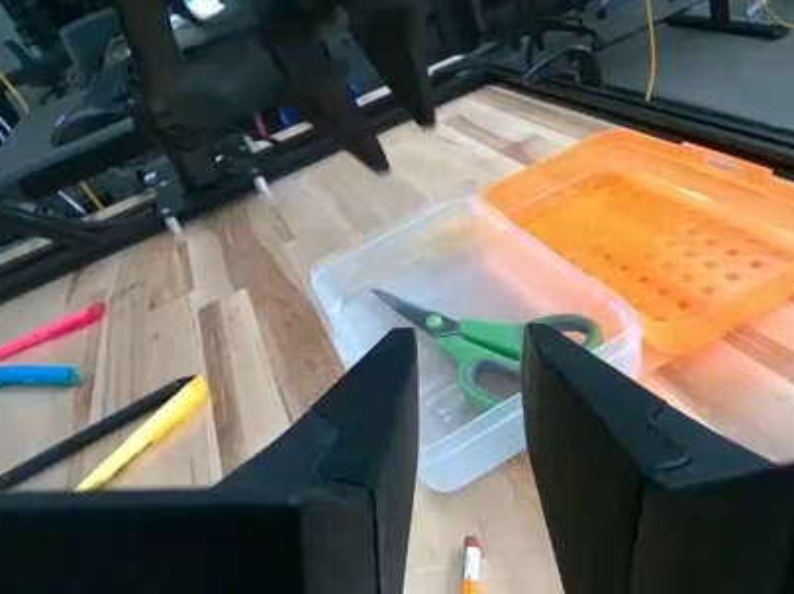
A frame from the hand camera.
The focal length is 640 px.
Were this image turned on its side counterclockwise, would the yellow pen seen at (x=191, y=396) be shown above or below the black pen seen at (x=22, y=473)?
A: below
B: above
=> B
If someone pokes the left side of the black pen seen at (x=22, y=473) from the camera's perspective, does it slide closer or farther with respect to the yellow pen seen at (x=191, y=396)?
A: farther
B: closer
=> B
